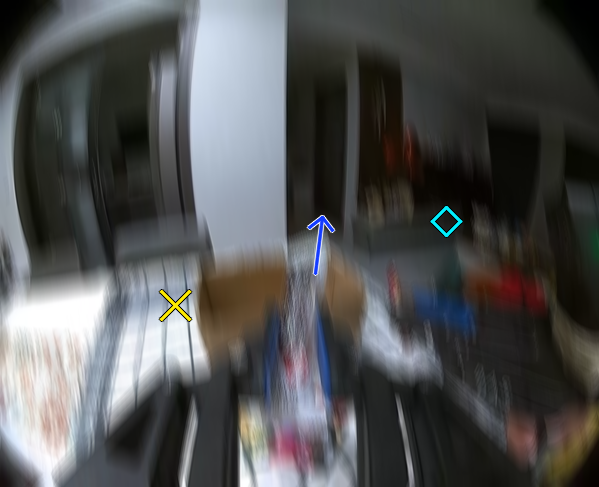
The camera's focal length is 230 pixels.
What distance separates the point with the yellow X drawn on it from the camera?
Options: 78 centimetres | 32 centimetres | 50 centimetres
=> 50 centimetres
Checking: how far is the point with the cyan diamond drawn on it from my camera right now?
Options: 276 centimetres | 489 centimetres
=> 276 centimetres
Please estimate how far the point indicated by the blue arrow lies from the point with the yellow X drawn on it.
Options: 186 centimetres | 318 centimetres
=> 318 centimetres
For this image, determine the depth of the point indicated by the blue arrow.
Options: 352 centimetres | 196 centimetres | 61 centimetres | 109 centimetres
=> 352 centimetres
